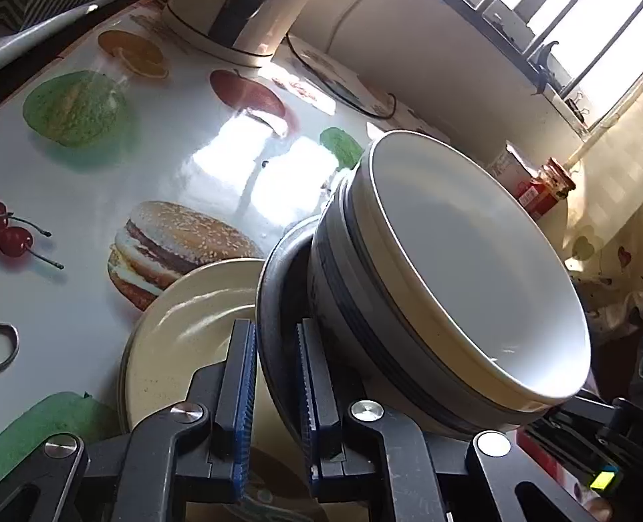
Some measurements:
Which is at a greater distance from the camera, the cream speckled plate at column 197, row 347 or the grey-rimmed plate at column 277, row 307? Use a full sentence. Ranking the cream speckled plate at column 197, row 347 and the grey-rimmed plate at column 277, row 307 by depth, the farther comes out as the cream speckled plate.
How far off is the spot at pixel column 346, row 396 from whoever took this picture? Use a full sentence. The spot at pixel column 346, row 396 appears at a camera distance of 8.9 centimeters.
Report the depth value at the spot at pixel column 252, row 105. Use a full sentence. The spot at pixel column 252, row 105 sits 35.9 centimeters from the camera.
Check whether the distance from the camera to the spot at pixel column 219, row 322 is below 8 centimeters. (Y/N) N
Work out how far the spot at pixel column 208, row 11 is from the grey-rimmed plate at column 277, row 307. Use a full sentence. The direct distance between the spot at pixel column 208, row 11 and the grey-rimmed plate at column 277, row 307 works out to 36.0 centimeters.
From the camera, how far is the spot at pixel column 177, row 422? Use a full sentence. Looking through the camera, the spot at pixel column 177, row 422 is about 7.4 centimeters away.
